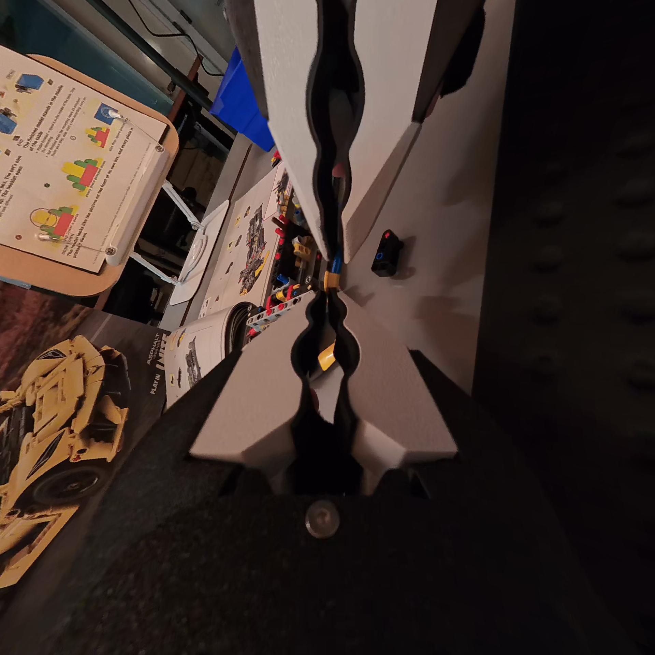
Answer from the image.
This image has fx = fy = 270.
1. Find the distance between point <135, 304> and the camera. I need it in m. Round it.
1.75 meters.
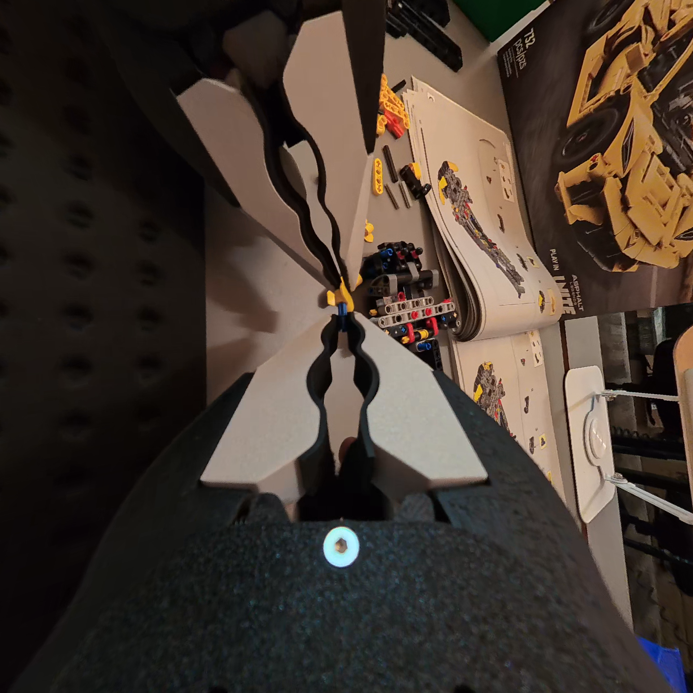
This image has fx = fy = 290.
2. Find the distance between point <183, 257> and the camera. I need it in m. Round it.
0.14 meters.
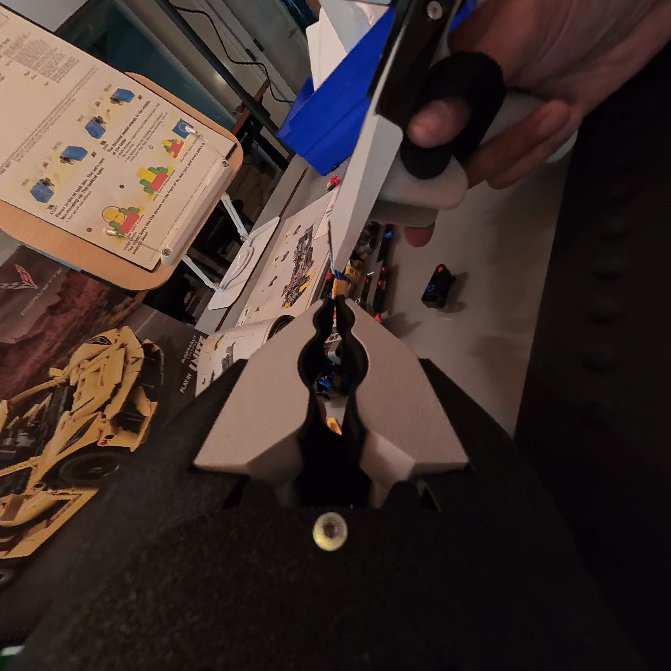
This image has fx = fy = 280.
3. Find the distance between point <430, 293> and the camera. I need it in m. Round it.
0.19 meters.
